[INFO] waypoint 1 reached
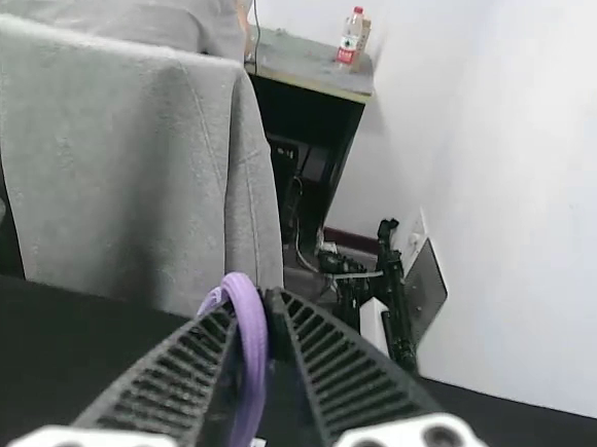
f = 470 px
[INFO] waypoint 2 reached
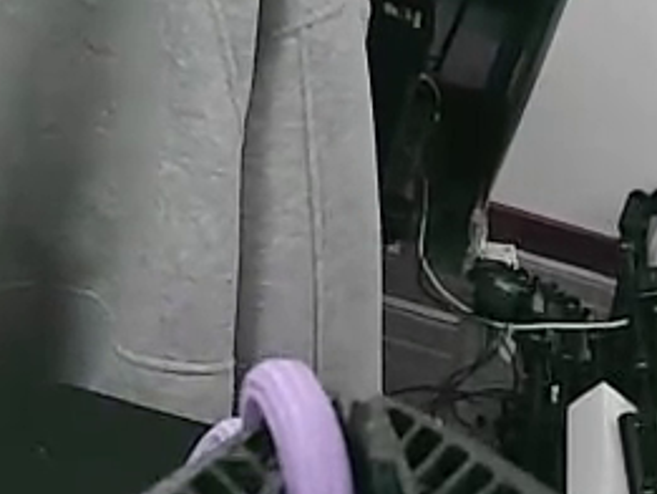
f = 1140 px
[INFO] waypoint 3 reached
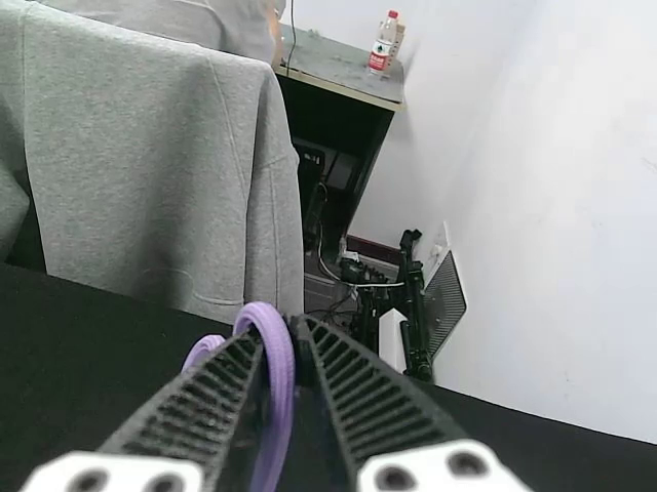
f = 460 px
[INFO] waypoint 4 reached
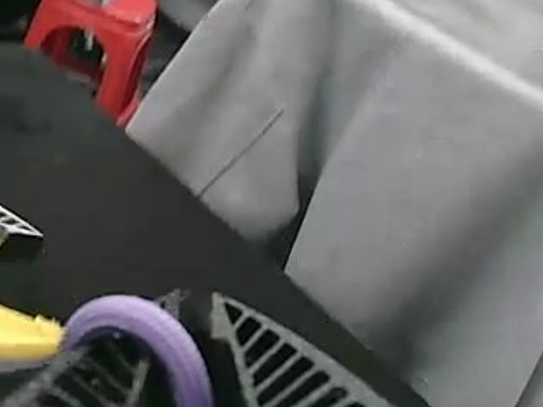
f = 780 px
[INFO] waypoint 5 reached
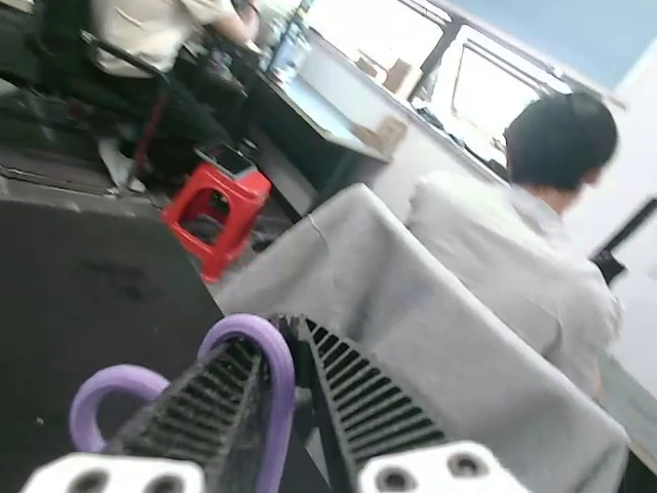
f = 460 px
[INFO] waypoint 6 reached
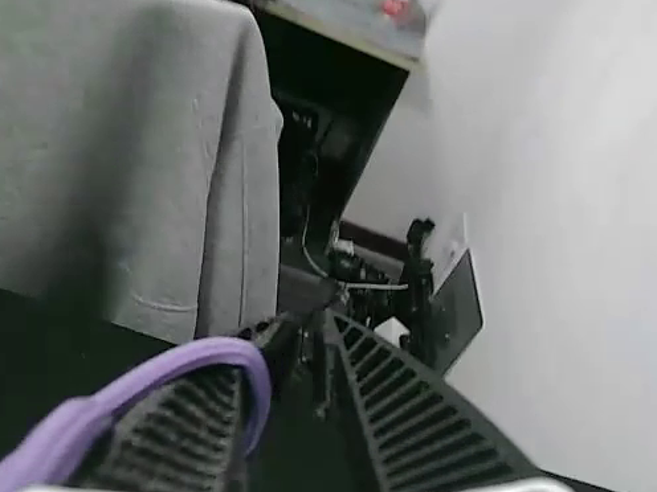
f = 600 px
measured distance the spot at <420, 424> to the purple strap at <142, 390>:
0.046 m
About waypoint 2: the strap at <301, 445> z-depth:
0.123 m
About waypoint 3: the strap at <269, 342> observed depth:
0.120 m
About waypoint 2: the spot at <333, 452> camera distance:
0.124 m
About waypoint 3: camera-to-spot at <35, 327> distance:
0.456 m
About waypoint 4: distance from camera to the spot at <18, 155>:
0.696 m
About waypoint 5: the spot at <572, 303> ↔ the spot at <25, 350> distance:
0.688 m
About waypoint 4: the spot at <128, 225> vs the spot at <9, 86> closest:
the spot at <128, 225>
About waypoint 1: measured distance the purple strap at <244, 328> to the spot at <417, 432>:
0.051 m
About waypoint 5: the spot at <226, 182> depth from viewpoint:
1.698 m
